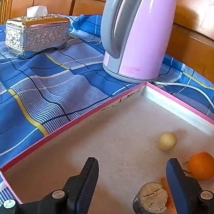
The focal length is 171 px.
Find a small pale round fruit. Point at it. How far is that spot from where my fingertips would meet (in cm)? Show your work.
Where the fingertips would meet: pixel (131, 160), depth ≈ 13.1 cm
Small pale round fruit: pixel (167, 141), depth ≈ 23.1 cm
Ahead = object depth − fingertip depth = 23.1 − 13.1 = 10.0 cm
Right of the fingertips ≈ 5.0 cm
Down from the fingertips ≈ 0.1 cm
Straight-line distance = √(ahead² + right² + down²) = √(10.0² + 5.0² + 0.1²) = 11.2 cm
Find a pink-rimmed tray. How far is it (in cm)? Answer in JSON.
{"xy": [45, 140], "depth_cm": 15.5}
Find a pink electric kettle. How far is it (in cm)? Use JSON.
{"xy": [139, 28], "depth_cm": 31.6}
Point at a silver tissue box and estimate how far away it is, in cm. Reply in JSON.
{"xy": [35, 34], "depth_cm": 34.9}
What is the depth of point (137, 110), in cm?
30.0
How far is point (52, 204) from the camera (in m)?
0.07
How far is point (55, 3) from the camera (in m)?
0.67
